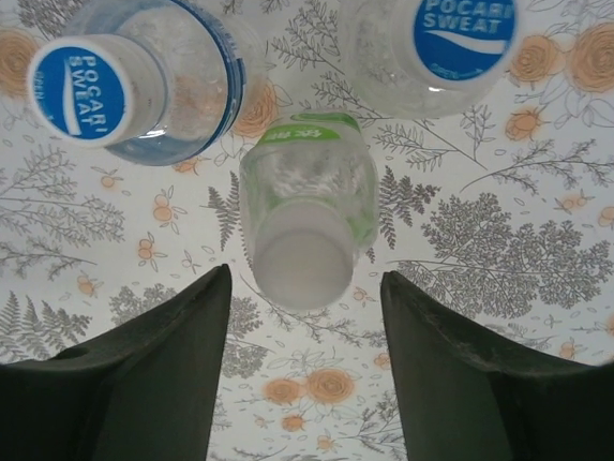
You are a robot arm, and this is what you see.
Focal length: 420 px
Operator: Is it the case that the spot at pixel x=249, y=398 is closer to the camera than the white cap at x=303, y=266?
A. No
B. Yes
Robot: A
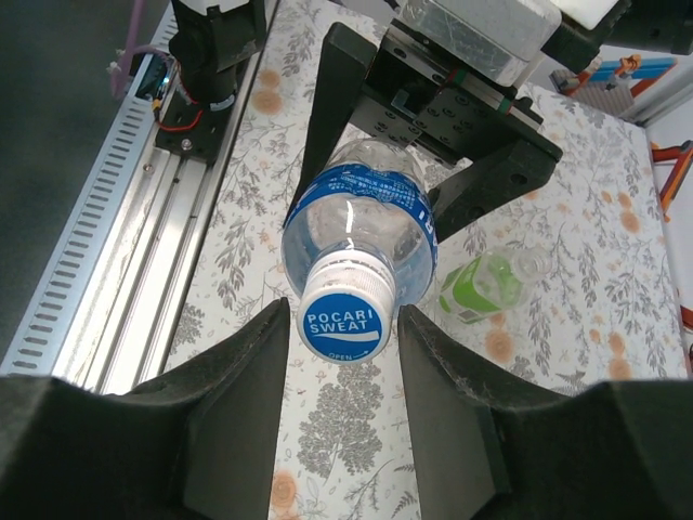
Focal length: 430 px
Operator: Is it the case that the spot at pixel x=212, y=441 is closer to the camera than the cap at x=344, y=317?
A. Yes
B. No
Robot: A
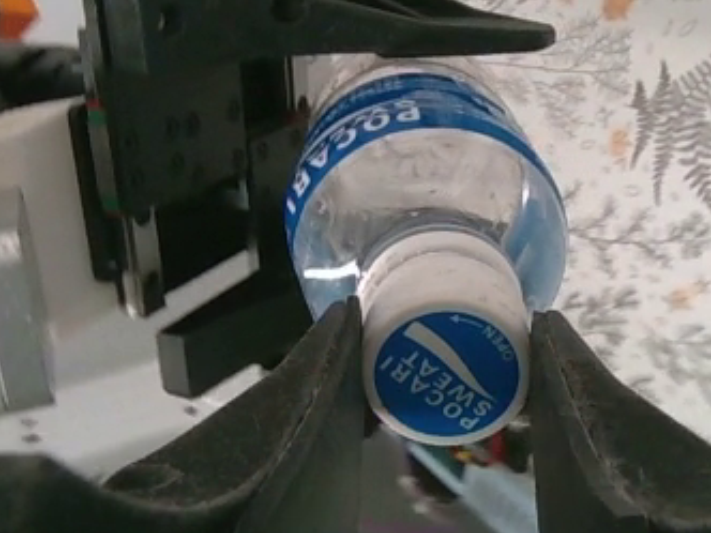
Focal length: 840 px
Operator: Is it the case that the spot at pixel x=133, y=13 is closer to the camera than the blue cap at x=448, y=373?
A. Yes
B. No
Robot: B
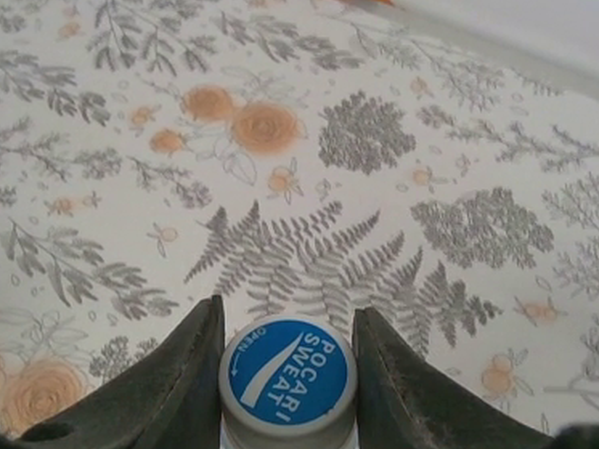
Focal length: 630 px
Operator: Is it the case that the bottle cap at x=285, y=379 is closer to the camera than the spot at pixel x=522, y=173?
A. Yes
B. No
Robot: A
